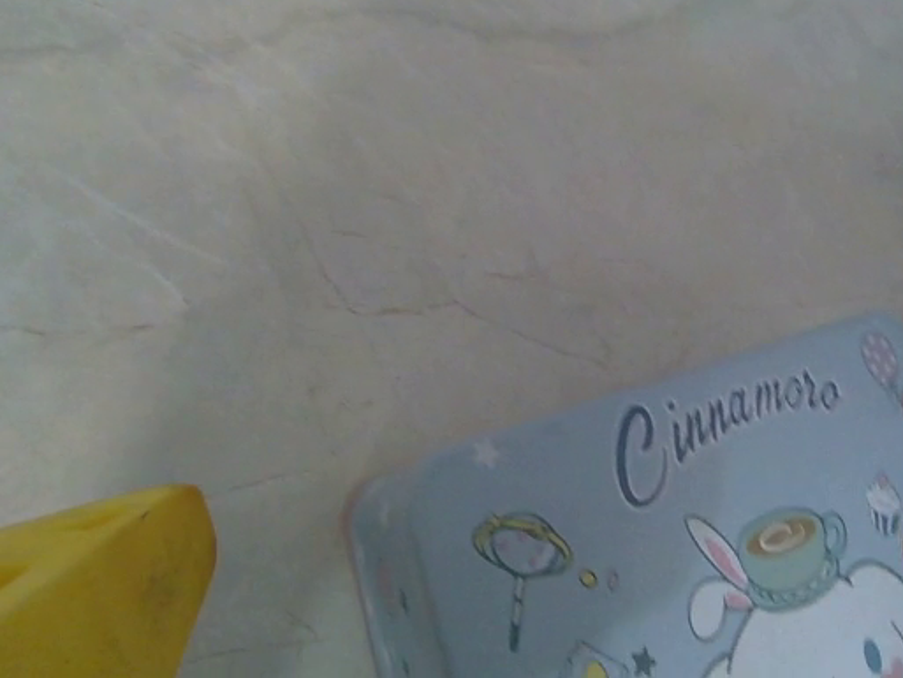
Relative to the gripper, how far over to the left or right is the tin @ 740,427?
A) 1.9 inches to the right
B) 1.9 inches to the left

A)

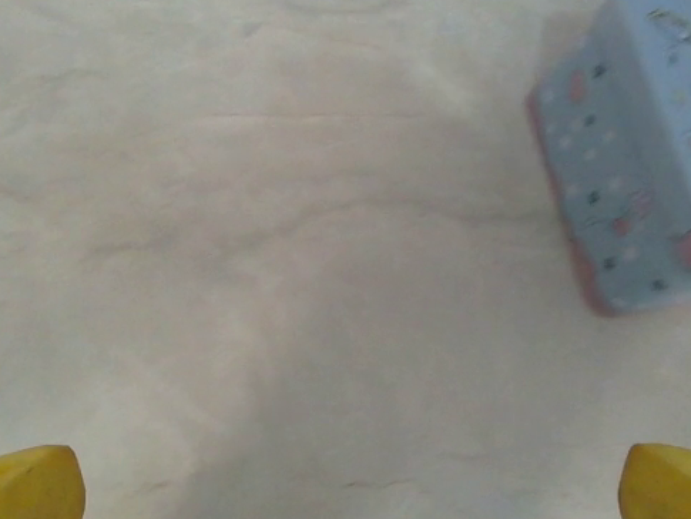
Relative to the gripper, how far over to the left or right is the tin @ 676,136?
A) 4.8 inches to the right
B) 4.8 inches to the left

A)

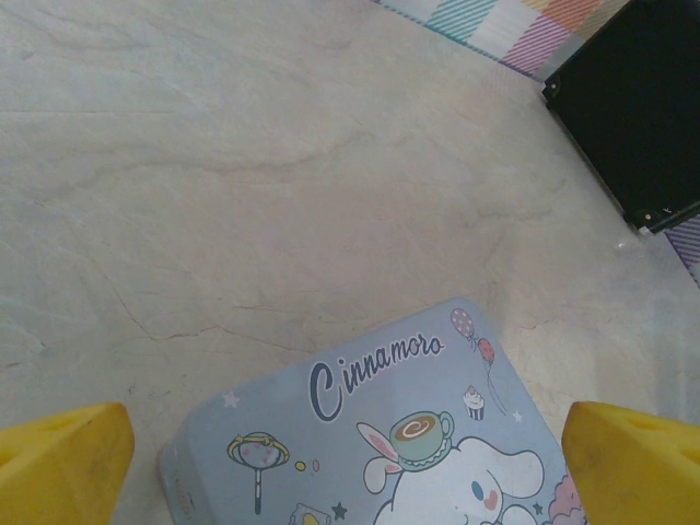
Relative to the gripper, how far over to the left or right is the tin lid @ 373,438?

0.5 inches to the right

